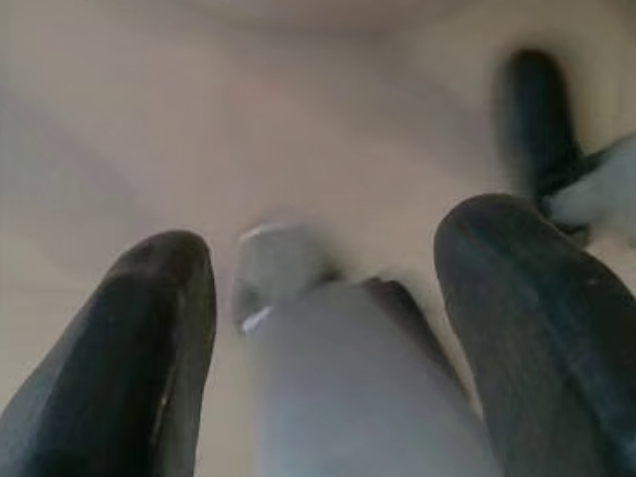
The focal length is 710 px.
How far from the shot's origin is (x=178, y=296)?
3.02 inches

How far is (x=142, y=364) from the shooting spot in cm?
6.6

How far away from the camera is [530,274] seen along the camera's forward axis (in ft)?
0.257

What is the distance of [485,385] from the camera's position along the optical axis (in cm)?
9.0

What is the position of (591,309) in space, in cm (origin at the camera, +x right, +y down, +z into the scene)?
(2.6, 0.7, 7.2)

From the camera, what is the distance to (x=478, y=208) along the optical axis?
0.322 ft

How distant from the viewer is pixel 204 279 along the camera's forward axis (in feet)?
0.310

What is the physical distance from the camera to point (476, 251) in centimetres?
9.0

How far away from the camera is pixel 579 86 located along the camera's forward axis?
0.707m

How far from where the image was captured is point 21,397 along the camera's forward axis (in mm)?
67
